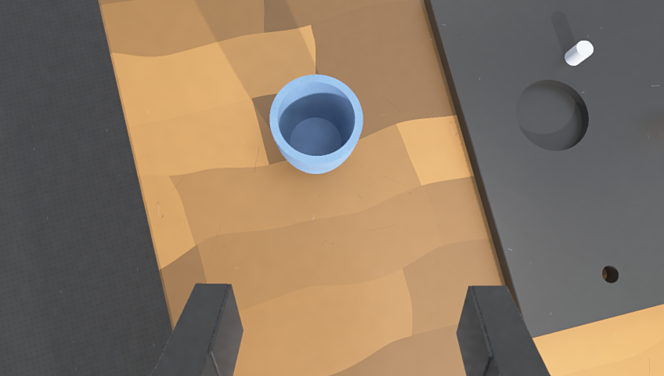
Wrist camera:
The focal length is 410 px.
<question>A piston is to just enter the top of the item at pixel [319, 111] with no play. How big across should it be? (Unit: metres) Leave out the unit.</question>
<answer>0.038</answer>
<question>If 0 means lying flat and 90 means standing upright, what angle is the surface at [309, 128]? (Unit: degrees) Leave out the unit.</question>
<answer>0</answer>
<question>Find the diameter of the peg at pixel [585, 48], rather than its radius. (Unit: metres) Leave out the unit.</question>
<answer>0.010</answer>
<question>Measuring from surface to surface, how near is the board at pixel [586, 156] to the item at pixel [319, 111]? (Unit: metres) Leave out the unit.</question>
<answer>0.070</answer>
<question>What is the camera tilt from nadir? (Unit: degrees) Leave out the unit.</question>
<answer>10</answer>
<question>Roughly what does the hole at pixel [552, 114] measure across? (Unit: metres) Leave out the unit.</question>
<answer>0.045</answer>
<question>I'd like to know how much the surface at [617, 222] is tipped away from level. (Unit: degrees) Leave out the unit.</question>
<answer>0</answer>
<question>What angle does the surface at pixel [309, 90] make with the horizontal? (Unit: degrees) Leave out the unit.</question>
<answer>88</answer>
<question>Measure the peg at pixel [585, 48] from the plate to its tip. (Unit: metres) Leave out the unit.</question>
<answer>0.012</answer>
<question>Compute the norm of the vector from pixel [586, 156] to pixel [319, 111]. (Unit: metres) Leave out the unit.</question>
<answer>0.162</answer>
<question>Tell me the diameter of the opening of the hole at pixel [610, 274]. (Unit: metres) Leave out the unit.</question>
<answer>0.010</answer>
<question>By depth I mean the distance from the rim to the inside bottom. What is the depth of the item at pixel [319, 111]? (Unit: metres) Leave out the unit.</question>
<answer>0.042</answer>
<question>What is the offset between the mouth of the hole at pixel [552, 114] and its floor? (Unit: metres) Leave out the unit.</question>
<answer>0.006</answer>
